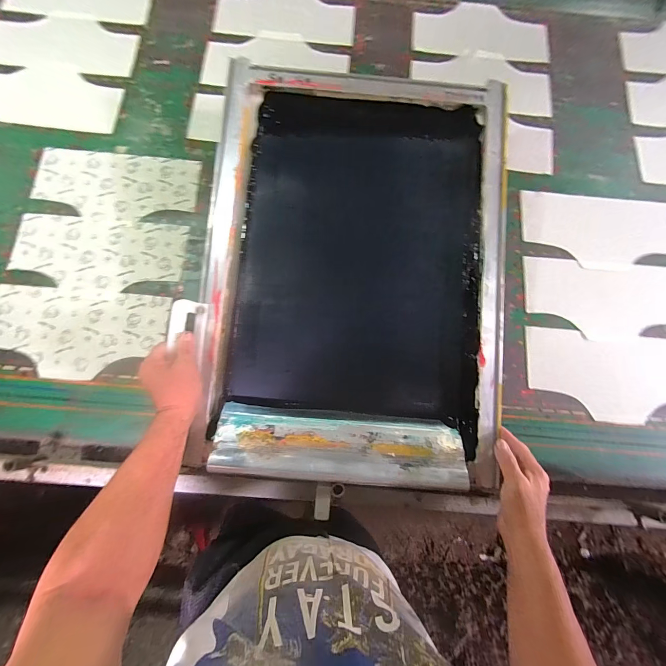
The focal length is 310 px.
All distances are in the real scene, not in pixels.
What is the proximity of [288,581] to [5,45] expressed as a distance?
1.273 metres

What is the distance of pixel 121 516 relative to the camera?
0.360 m

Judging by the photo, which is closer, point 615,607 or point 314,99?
point 314,99

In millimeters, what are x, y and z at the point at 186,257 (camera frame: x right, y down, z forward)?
(-293, -150, 620)

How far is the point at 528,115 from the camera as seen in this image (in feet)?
2.426

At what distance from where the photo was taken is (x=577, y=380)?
59.2 centimetres

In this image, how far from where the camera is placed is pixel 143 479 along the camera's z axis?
0.392m

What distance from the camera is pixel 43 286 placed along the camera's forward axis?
604 mm

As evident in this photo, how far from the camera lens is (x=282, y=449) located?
491mm

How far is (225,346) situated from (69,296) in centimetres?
33.2

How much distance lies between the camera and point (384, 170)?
61.6cm

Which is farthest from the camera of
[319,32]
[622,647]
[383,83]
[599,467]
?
[622,647]

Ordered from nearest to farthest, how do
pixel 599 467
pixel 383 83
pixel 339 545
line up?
pixel 339 545
pixel 599 467
pixel 383 83

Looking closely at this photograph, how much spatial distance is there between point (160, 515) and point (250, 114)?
0.690 metres

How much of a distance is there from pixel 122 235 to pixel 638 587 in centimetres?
209.6

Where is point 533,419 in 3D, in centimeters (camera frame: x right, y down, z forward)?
(37.4, 16.1, 57.3)

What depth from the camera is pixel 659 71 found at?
0.766 meters

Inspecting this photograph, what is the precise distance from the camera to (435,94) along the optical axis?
23.84 inches

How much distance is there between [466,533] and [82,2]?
218.3cm

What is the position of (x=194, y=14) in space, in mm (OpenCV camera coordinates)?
(-344, -789, 774)

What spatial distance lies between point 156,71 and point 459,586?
186.5 centimetres

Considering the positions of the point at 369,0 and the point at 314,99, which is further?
the point at 369,0

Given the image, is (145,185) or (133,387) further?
(145,185)
